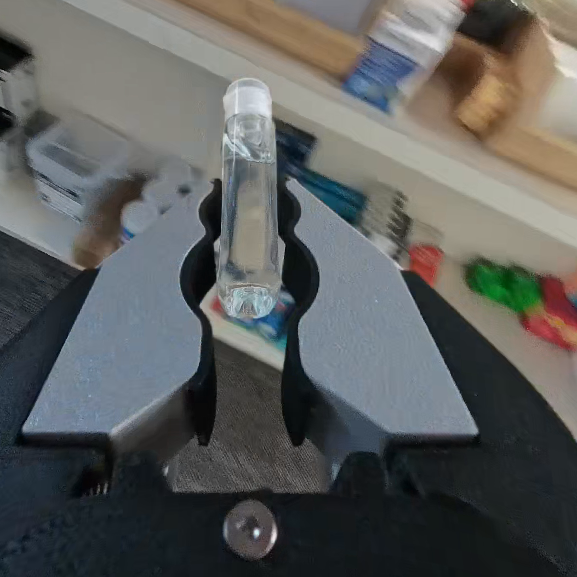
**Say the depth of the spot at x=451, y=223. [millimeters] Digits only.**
1015

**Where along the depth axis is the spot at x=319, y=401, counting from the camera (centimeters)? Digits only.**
7.3

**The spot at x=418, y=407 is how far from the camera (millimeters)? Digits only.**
73

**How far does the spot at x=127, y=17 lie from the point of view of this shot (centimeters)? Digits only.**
50.9

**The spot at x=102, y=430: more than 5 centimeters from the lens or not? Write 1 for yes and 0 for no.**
1

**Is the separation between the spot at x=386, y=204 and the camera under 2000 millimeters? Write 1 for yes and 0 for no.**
1

